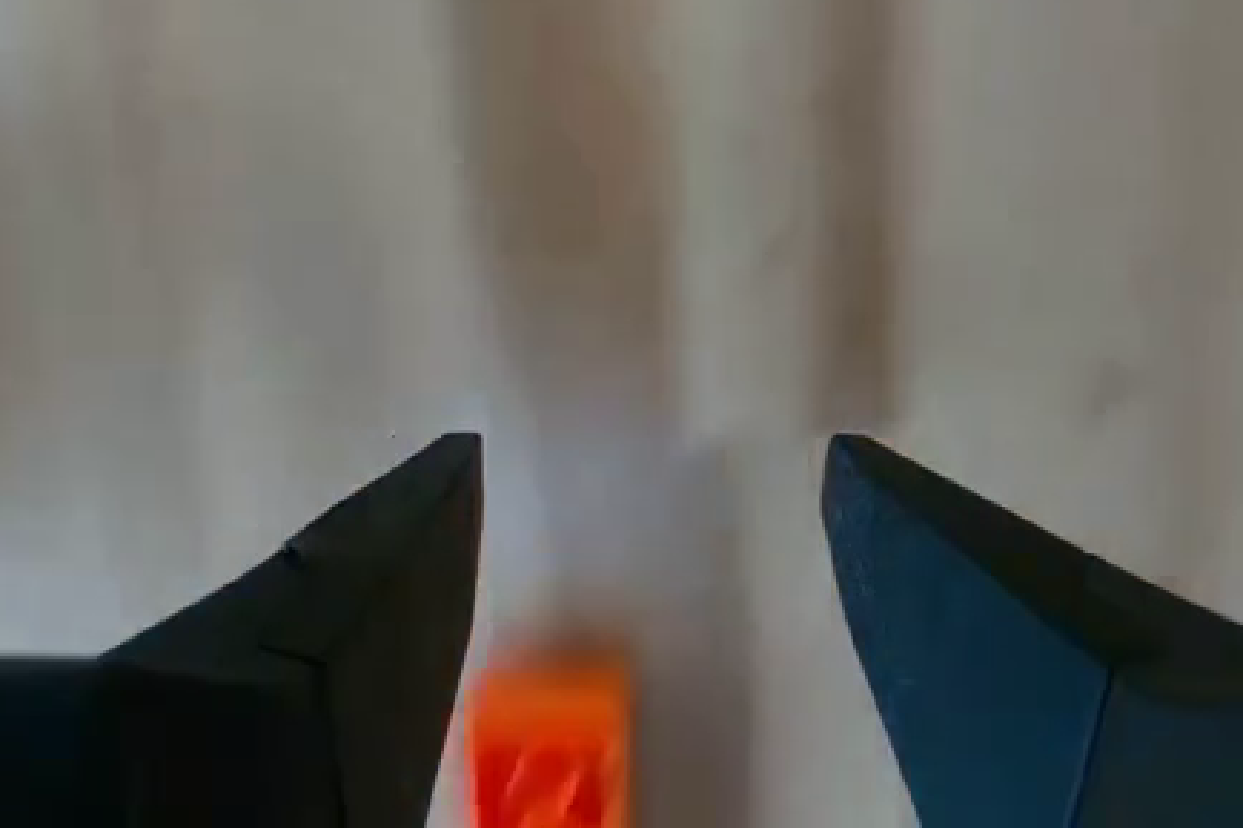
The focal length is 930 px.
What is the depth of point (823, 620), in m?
0.197
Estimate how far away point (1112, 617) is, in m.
0.065
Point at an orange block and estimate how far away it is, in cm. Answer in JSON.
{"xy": [551, 711], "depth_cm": 19.1}
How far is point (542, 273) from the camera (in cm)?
19.0
